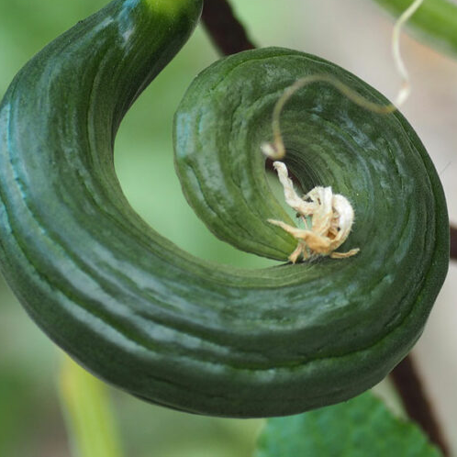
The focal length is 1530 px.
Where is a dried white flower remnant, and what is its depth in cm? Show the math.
Pixel: (319, 217)
Edges: (278, 161), (340, 257)
Span in the image = sqrt((340 - 278)^2 + (257 - 161)^2) = 114 px
True span ≈ 2.6 cm
Distance from the camera = focal length * true span / span in the image = 1530 * 2.6 / 114 = 34.9 cm
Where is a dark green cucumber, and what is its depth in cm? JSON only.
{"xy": [228, 184], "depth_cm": 34.4}
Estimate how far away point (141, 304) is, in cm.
33.0
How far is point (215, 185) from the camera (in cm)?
34.4
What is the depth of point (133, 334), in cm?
32.9
